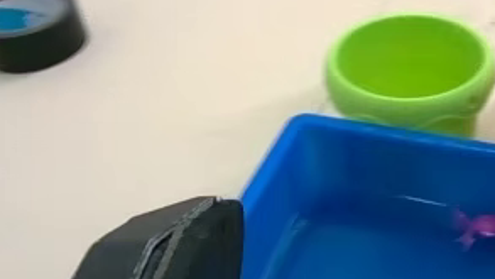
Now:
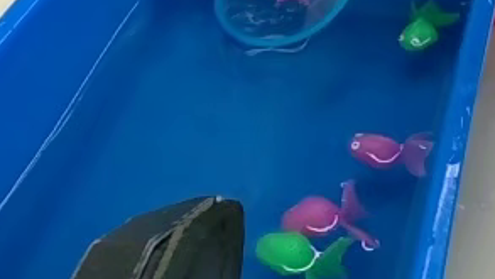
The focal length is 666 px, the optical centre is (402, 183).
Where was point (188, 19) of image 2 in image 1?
[325, 238]
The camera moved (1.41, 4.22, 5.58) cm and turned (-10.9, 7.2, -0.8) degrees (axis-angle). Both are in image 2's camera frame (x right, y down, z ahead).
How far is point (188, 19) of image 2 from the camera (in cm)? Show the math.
In image 1: (325, 238)
Lens distortion: small
With the camera's turn undone = (325, 238) rotated by (10.9, -7.2, 0.8) degrees = (238, 109)
Parallax in y = 109 - 19 = 90 px
Pixels from centre = 109 - 183 = -74 px
Depth = (focal length * move down - pixels from centre * move ahead) / parallax = (666 * 4.22 - (-74) * 5.58) / 90 = (2810.52 - (-412.92)) / 90 = 3223.44 / 90 = 35.8 cm
